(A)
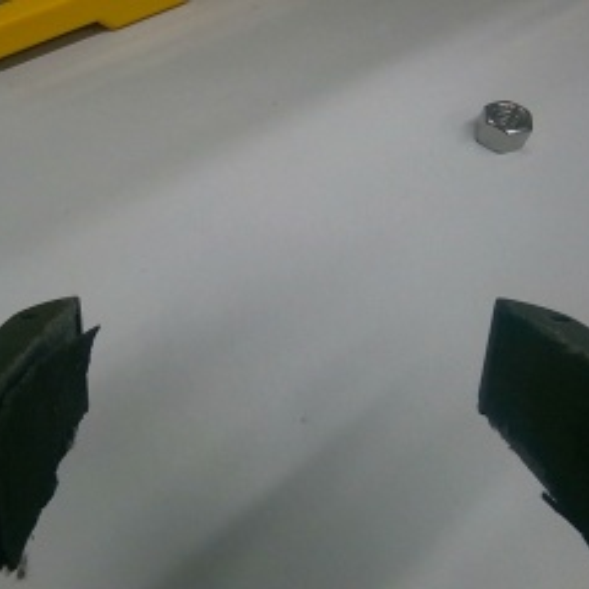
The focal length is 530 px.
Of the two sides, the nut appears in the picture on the right.
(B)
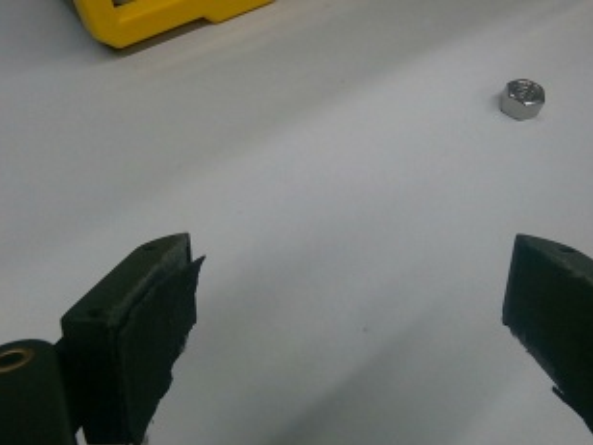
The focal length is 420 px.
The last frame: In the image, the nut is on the right.
